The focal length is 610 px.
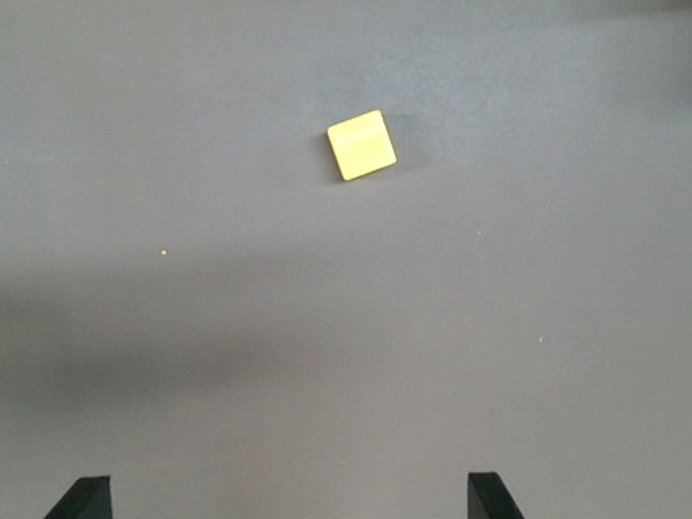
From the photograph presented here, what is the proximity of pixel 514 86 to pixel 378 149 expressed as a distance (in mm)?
152

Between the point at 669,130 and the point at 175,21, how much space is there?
48.7 cm

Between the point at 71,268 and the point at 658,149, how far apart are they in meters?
0.59

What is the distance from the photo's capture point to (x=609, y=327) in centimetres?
62.9

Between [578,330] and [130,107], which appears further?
[578,330]

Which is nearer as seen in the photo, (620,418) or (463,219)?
(463,219)

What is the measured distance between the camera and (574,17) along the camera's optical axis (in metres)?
0.58

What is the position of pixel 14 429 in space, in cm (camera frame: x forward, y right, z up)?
(62.1, -34.9, -17.8)

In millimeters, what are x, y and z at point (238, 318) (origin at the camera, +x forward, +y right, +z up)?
(611, -110, -59)

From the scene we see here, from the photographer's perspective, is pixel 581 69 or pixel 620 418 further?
pixel 620 418

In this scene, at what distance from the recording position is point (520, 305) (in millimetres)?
621

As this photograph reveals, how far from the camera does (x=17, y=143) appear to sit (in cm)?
57.2

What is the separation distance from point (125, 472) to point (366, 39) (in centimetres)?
50.8

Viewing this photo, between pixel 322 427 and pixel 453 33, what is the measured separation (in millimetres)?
415

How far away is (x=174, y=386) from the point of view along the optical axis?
0.62 metres

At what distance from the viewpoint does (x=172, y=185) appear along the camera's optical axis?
586mm

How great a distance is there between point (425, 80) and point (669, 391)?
41.5 cm

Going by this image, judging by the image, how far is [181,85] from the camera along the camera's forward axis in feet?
1.87

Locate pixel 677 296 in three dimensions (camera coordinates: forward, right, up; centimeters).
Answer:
(62.6, 34.0, -3.8)

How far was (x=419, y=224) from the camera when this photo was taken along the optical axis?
23.75 inches

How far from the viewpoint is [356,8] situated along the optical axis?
0.57 meters
